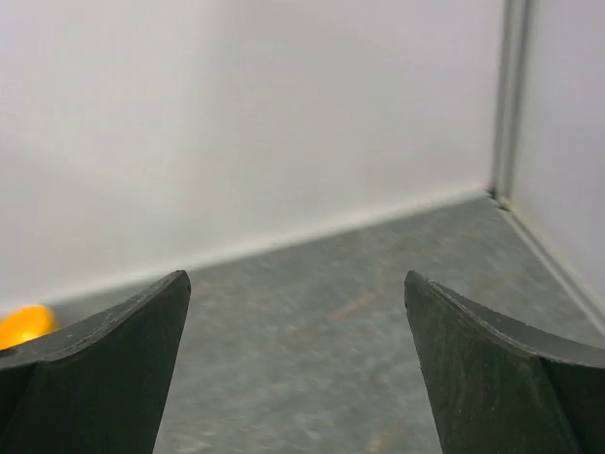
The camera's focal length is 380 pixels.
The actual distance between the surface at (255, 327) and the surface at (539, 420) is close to 49.4 centimeters.
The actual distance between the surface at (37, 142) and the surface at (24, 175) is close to 6.6 centimeters.
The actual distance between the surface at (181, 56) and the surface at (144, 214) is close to 26.9 centimeters.
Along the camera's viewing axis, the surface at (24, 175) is 57.0 centimeters out.
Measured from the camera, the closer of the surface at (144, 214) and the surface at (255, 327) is the surface at (255, 327).
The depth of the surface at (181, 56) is 48.7 centimeters.
